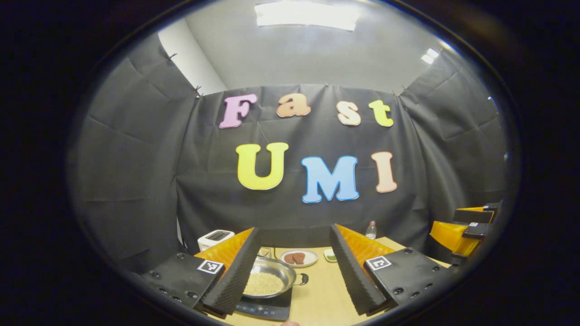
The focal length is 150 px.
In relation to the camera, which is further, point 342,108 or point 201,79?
point 201,79

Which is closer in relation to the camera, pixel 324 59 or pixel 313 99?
pixel 313 99

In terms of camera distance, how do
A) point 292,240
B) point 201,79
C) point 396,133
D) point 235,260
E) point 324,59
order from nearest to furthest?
point 235,260 < point 292,240 < point 396,133 < point 201,79 < point 324,59

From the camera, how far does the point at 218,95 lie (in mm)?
1108

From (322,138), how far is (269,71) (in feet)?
7.079

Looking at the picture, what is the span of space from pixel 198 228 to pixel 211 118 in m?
1.009

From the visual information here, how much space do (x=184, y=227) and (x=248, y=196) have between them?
0.664 meters

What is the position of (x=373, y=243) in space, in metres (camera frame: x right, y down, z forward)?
(0.066, 0.071, 0.087)

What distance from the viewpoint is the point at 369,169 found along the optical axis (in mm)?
897

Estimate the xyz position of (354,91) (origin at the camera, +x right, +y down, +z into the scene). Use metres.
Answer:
(0.576, -0.768, 1.069)

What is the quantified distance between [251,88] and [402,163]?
1467 mm

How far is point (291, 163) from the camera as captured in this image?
0.926m

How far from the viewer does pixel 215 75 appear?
1.909m

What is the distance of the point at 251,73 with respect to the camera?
2109mm

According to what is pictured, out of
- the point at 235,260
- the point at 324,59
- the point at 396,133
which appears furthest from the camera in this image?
the point at 324,59

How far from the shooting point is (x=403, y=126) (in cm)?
91.3

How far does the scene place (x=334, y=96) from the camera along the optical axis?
1053 mm

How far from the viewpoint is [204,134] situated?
0.984 metres

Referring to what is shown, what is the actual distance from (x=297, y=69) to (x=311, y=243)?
2.801m

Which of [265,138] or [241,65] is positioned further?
[241,65]

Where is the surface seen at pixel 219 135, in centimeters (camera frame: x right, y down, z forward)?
(-54.7, -26.5, 98.0)

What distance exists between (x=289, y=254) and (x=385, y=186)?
0.805 metres

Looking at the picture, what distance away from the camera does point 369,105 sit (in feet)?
3.321
